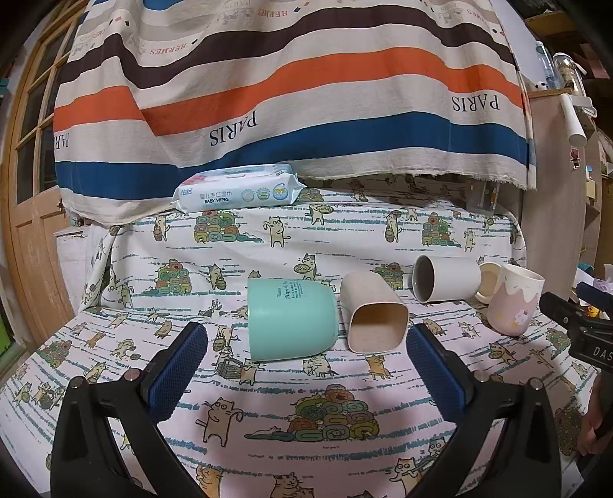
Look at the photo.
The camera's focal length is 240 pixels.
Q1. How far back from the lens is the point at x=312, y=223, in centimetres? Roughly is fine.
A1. 37

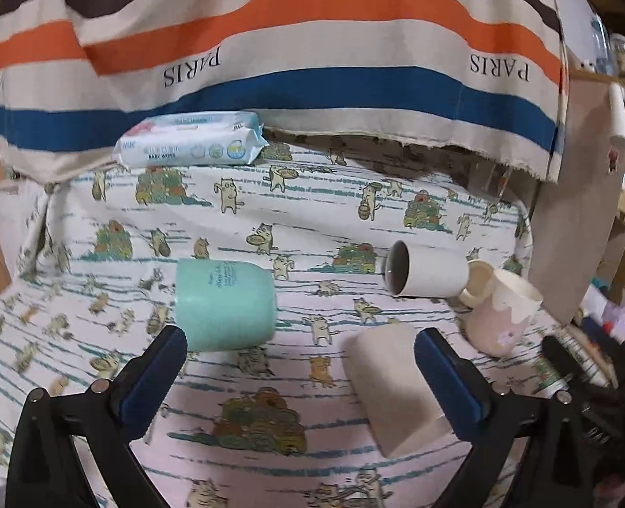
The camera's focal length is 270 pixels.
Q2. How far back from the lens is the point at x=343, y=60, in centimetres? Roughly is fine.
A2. 31

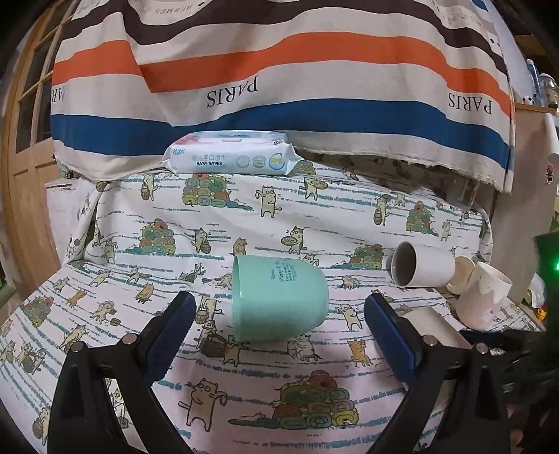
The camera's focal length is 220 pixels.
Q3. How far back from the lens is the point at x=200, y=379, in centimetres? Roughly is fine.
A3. 15

